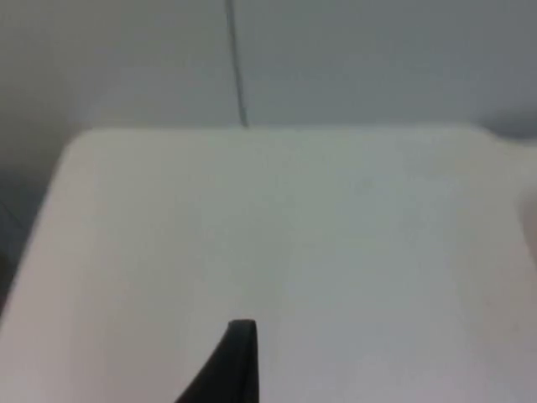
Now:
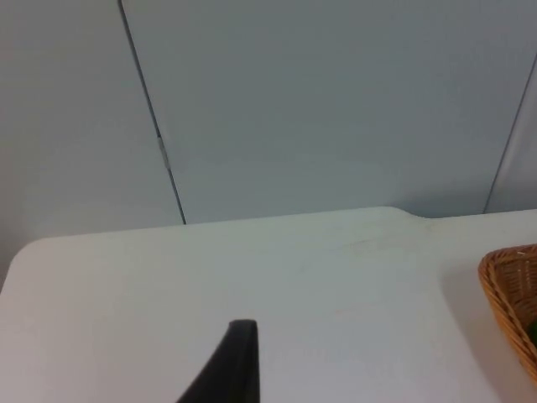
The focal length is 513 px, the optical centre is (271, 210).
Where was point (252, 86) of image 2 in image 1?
out of view
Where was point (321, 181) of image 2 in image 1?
[396, 84]
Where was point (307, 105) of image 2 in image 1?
out of view
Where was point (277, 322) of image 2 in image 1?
[334, 234]
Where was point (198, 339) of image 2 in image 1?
[251, 244]
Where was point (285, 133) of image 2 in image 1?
[364, 24]
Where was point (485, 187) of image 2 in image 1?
out of view
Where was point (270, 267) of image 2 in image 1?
[330, 175]
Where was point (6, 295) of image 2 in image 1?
[58, 180]
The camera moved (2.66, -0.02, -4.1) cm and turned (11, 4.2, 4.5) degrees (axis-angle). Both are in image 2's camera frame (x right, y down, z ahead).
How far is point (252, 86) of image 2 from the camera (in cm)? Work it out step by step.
Match in image 1: out of view, so can't triangulate
Depth by eye ≈ 53.4 cm
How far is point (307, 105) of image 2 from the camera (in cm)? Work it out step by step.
Match in image 1: out of view, so can't triangulate
Depth by eye ≈ 56.1 cm
